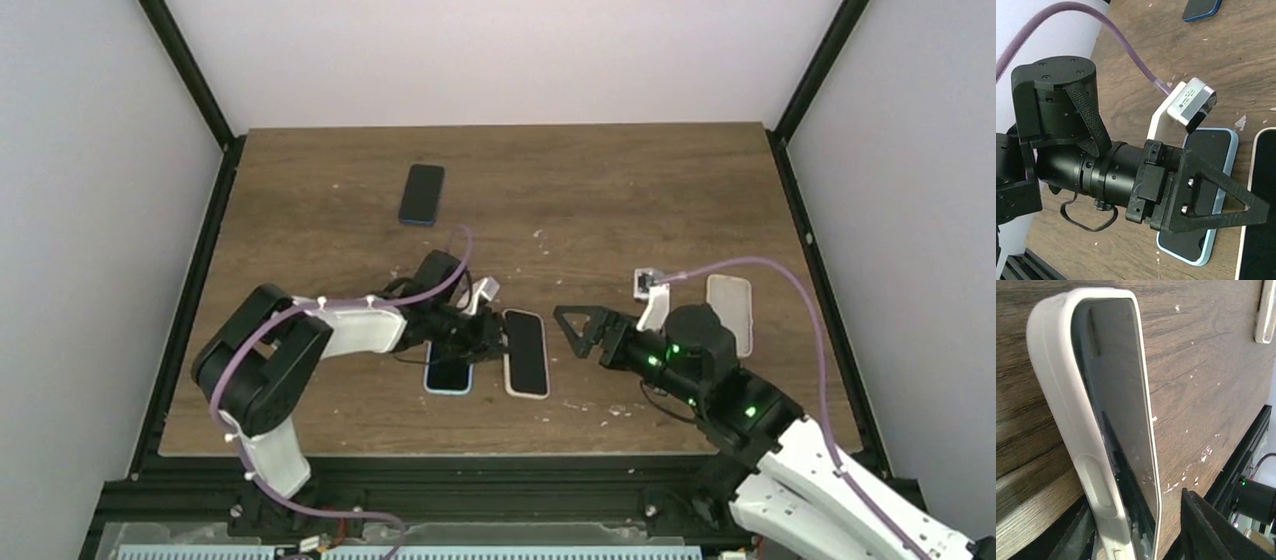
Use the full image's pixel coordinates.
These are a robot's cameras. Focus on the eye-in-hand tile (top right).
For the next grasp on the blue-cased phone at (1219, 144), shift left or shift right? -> right
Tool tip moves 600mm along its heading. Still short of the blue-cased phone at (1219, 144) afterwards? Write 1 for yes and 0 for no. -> 0
